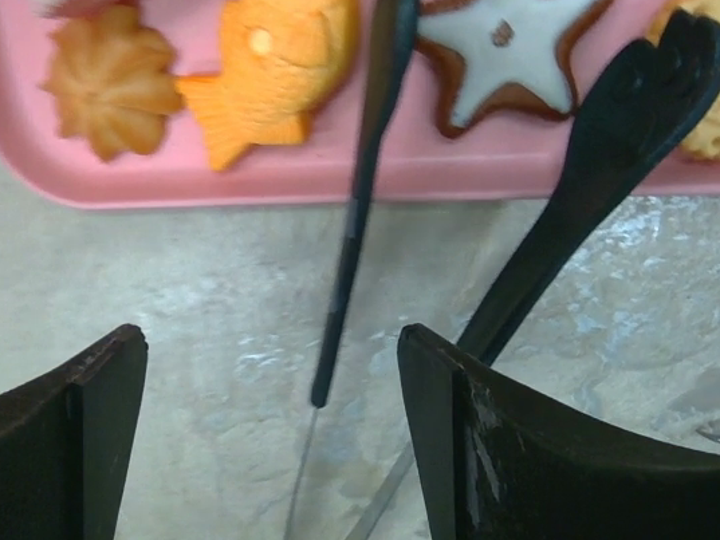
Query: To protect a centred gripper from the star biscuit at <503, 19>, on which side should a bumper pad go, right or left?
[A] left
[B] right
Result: B
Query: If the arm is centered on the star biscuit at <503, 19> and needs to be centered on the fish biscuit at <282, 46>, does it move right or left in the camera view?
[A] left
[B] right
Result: A
